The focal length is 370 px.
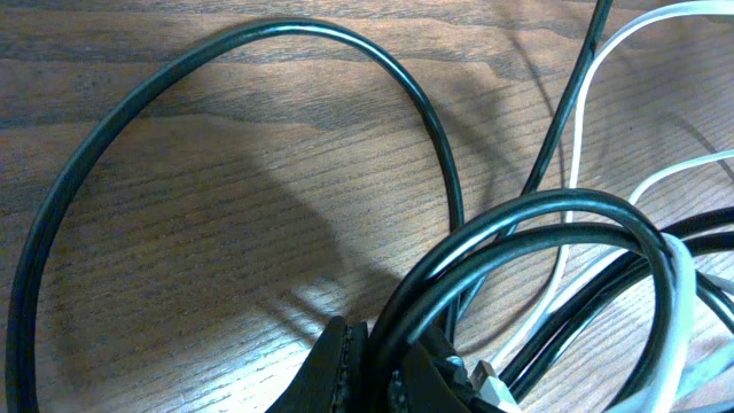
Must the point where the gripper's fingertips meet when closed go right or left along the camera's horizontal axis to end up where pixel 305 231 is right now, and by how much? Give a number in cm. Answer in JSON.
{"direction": "left", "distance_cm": 1.9}

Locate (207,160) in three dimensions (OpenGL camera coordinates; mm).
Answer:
(-47, 13, -106)

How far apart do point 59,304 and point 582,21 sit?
22.9cm

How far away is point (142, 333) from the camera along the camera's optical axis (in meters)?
0.099

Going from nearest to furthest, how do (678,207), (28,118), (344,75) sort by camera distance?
(28,118) < (344,75) < (678,207)

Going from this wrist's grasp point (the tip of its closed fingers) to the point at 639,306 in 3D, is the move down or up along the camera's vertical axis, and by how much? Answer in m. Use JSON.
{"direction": "down", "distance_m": 0.019}

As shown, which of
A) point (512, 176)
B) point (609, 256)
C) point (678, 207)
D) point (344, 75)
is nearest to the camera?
point (344, 75)

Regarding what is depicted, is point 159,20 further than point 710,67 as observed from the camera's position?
No

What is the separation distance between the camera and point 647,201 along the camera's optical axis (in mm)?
199

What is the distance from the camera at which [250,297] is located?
11.1 cm

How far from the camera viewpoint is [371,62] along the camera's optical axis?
0.129 metres

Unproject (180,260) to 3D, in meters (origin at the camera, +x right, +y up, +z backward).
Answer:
(-0.053, -0.015, -0.103)

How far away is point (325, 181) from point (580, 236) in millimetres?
75

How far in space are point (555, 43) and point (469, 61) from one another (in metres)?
0.053

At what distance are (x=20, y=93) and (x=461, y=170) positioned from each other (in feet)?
0.436

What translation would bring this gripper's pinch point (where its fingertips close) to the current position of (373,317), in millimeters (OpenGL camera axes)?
(2, -4, -33)

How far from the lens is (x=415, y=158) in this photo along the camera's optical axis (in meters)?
0.136

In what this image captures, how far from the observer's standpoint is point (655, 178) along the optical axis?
201 millimetres

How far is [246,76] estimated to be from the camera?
0.111m

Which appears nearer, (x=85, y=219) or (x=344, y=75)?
(x=85, y=219)

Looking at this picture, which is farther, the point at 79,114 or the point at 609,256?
the point at 609,256

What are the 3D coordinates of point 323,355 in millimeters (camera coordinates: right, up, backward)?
(-9, -29, -72)

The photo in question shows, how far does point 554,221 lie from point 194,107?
0.496ft

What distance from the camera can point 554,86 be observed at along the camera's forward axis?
168 mm

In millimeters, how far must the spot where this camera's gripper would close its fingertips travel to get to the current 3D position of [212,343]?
46

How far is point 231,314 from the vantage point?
0.109m

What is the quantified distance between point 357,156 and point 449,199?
40 millimetres
